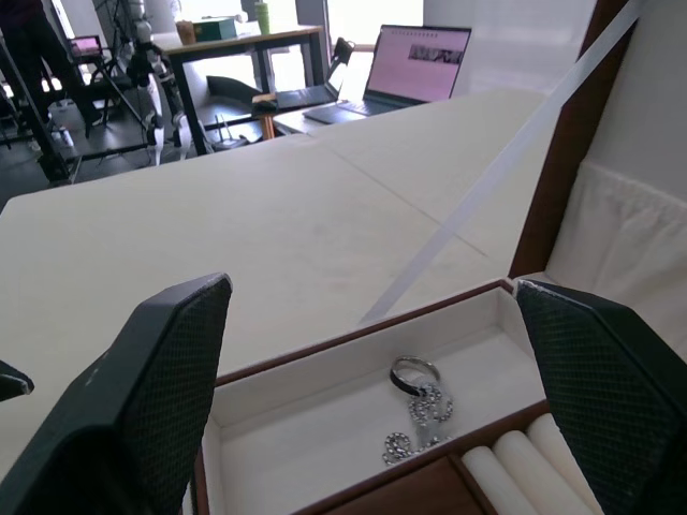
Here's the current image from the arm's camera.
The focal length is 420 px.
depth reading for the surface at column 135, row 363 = 61 mm
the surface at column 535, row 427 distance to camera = 147 mm
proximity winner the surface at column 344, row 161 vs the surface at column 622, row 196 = the surface at column 622, row 196
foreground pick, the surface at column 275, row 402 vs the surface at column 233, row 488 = the surface at column 233, row 488
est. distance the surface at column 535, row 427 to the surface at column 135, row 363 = 138 mm
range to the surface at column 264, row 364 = 183 mm
